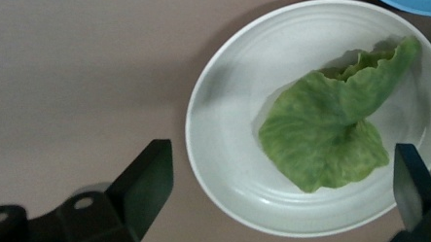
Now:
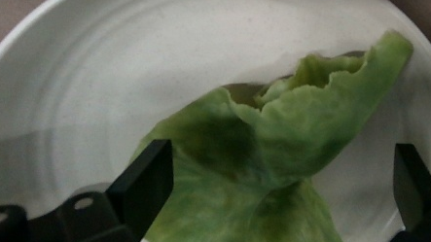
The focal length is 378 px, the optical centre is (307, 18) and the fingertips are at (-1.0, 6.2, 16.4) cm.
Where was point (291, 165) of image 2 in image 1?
[359, 110]
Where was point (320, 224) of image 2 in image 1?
[370, 147]
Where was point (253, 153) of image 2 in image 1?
[334, 106]
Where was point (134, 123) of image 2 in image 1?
[265, 93]
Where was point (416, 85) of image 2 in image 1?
[422, 64]
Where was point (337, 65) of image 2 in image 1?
[378, 56]
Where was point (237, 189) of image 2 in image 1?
[323, 128]
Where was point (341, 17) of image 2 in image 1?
[379, 29]
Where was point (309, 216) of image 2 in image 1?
[362, 144]
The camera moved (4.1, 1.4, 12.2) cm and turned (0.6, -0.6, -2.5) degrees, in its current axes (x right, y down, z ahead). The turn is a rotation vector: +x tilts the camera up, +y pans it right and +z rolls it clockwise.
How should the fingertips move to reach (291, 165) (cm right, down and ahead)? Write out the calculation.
Match in image 1: (359, 110)
Lens distortion: small
With the camera's turn undone = (359, 110) rotated by (-0.6, 0.6, 2.5) degrees = (359, 117)
Parallax in x = 359 - 291 = 68 px
Pixels from centre = 359 - 307 = 52 px
Depth = (focal length * move right - pixels from centre * move ahead) / parallax = (378 * 4.1 - 52 * 12.2) / 68 = (1549.8 - 634.4) / 68 = 915.4 / 68 = 13.5 cm
Right of the camera = (x - centre x) * depth / focal length = (291 - 307) * 13.5 / 378 = -0.6 cm
Down from the camera = (y - centre y) * depth / focal length = (165 - 18) * 13.5 / 378 = 5.2 cm
From the fingertips = (right, down, depth) - fingertips = (-0.6, 5.2, 13.5) - (-1.0, 6.2, 16.4) = (0.4, -1.0, -2.9) cm
Between the fingers? maybe
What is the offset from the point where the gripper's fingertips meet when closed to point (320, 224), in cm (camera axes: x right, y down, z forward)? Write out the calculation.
Match in image 1: (370, 147)
Lens distortion: small
With the camera's turn undone = (370, 147) rotated by (-0.6, 0.6, 2.5) degrees = (369, 154)
Parallax in y = 154 - 224 = -70 px
Pixels from centre = 154 - 18 = 136 px
Depth = (focal length * move down - pixels from centre * move ahead) / parallax = (378 * 1.4 - 136 * 12.2) / (-70) = (529.2 - 1659.2) / (-70) = -1130 / (-70) = 16.1 cm
Right of the camera = (x - centre x) * depth / focal length = (320 - 307) * 16.1 / 378 = 0.6 cm
Down from the camera = (y - centre y) * depth / focal length = (224 - 18) * 16.1 / 378 = 8.8 cm
From the fingertips = (right, down, depth) - fingertips = (0.6, 8.8, 16.1) - (-1.0, 6.2, 16.4) = (1.6, 2.6, -0.3) cm
Between the fingers? no
